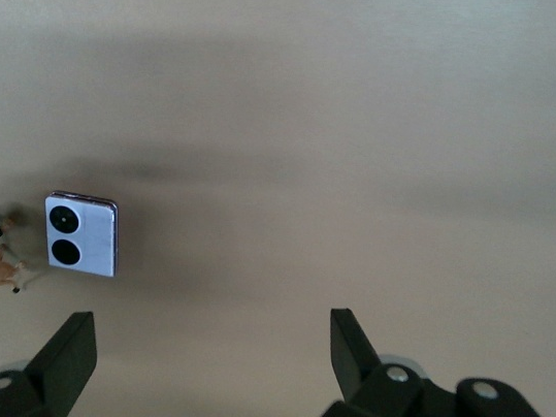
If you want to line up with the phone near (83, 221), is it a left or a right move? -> Left.
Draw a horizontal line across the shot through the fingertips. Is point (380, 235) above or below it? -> Above.
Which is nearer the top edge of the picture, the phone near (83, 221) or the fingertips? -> The phone near (83, 221).
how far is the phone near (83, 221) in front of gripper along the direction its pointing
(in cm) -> About 24.0 cm.
